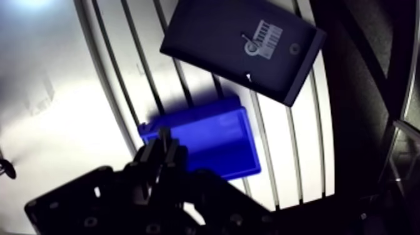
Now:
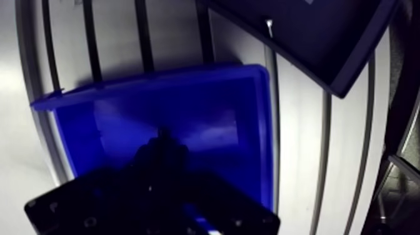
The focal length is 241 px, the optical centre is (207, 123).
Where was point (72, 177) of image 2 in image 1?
hidden
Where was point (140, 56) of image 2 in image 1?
[185, 99]
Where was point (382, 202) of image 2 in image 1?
[394, 165]
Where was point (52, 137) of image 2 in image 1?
[134, 149]
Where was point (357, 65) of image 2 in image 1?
[298, 89]
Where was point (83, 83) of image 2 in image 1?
[153, 116]
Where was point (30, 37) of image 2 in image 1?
[111, 93]
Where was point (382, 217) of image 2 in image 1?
[397, 179]
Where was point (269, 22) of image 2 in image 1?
[248, 75]
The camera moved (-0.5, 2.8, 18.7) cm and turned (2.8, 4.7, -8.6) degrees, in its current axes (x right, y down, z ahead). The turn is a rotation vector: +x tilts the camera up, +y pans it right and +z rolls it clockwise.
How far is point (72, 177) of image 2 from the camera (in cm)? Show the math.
Same point in image 1: hidden, so can't triangulate
Depth: about 23.4 cm
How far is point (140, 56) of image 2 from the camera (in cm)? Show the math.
Same point in image 1: (185, 99)
Lens distortion: too large to triangulate
Depth: about 18.8 cm
